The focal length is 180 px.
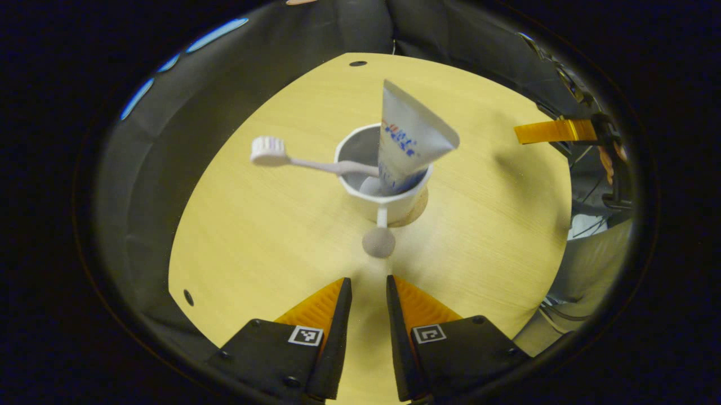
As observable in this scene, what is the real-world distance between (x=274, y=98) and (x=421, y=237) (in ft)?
1.58

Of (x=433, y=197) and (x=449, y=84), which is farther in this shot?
(x=449, y=84)

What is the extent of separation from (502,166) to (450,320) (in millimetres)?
274

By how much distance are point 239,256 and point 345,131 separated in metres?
0.29

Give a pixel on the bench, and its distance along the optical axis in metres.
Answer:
(271, 235), 0.234 metres

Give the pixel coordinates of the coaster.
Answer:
(418, 207)

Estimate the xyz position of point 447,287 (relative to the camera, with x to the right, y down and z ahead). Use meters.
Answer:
(0.108, 0.118, 0.180)

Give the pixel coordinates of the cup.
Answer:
[388, 194]

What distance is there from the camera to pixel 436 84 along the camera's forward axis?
302mm

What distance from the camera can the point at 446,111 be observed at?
10.51 inches

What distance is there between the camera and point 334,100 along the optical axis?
0.31m

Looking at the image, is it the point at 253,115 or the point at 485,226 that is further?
the point at 253,115

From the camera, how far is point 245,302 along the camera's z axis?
205mm

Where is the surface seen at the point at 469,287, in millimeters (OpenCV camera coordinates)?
(139, 121, 174)

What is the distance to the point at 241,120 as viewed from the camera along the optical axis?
0.997ft

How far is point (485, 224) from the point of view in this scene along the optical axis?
0.642 ft

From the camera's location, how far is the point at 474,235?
0.637 ft

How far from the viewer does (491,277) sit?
172 millimetres

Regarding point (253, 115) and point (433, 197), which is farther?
point (253, 115)

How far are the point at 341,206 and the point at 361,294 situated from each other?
13.2 cm
